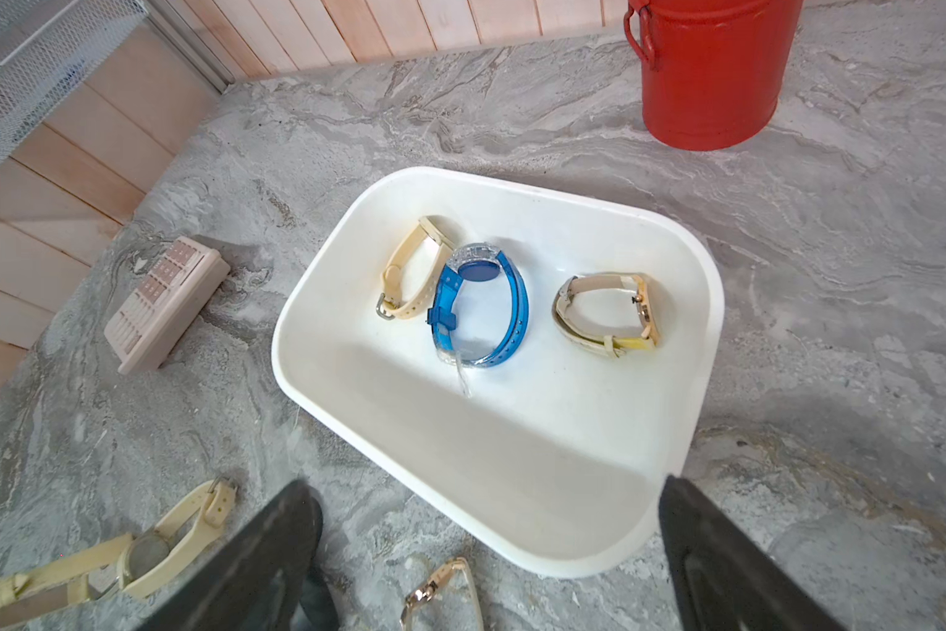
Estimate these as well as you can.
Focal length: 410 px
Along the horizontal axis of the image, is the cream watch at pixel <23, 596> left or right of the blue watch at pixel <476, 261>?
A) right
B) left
B)
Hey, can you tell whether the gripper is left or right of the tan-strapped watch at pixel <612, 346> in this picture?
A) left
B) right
A)
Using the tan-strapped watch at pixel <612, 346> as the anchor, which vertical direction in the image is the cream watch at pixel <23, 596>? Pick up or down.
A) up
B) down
B)
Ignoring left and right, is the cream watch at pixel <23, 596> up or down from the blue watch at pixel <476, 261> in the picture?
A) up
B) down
B)
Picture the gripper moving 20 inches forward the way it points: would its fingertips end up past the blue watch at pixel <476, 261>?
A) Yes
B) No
A)
